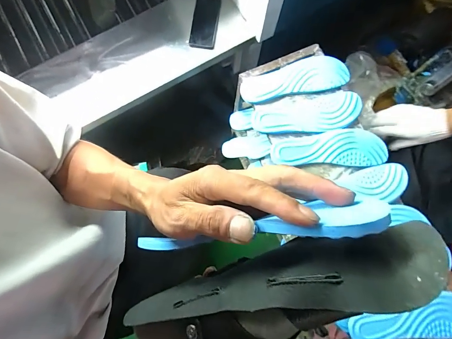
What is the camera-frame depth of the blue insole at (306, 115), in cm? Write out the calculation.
Edge pixels: (253, 128), (362, 104)
Physical size across the line of sight: about 24.8 cm
Apparent size = sqrt((362 - 253)^2 + (128 - 104)^2) = 112 px
Focal length: about 280 px
Distance from the camera = focal length * physical size / apparent size = 280 * 24.8 / 112 = 62.0 cm
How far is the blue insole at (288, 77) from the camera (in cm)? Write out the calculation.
Edge pixels: (239, 89), (347, 67)
Physical size across the line of sight: about 24.8 cm
Apparent size = sqrt((347 - 239)^2 + (89 - 67)^2) = 110 px
Distance from the camera = focal length * physical size / apparent size = 280 * 24.8 / 110 = 63.1 cm
